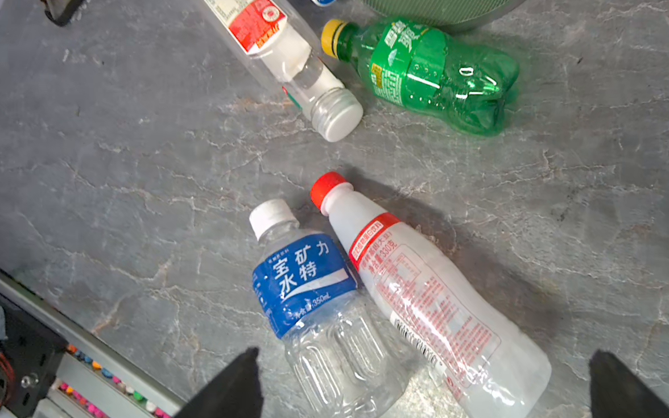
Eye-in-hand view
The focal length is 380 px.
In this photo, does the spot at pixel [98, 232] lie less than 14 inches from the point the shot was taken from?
nope
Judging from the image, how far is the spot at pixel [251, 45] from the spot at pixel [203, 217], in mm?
162 millimetres
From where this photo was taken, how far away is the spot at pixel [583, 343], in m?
0.241 metres
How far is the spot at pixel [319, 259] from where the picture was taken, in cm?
28.2 centimetres
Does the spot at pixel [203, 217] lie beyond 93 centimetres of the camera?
nope
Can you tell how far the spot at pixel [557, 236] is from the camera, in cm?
25.2 centimetres
